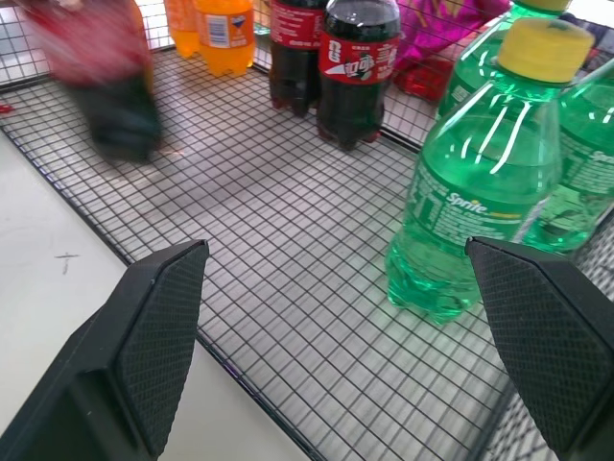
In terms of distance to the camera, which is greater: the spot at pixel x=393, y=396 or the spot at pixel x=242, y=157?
I think the spot at pixel x=242, y=157.
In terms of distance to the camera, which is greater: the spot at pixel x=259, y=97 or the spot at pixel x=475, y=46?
I think the spot at pixel x=259, y=97.
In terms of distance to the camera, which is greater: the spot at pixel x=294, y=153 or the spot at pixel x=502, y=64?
I think the spot at pixel x=294, y=153.
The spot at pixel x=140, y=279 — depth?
I'd estimate 7.3 cm.
